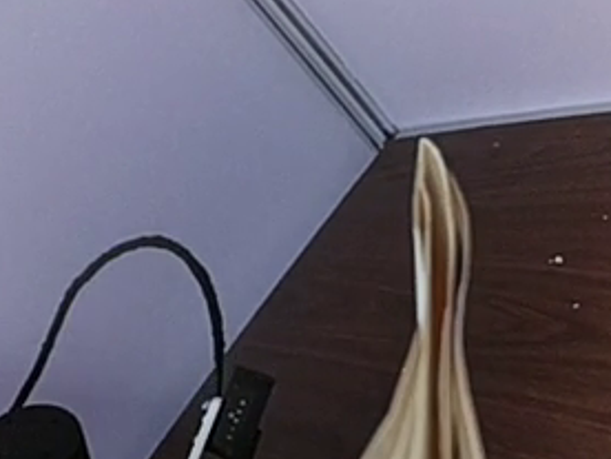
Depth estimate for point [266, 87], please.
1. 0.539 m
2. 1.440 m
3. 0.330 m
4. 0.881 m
4
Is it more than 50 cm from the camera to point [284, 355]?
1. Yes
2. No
1
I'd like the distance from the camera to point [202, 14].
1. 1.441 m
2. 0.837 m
2
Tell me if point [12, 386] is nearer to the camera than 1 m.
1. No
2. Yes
2
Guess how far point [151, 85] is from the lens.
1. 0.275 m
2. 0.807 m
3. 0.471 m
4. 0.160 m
2
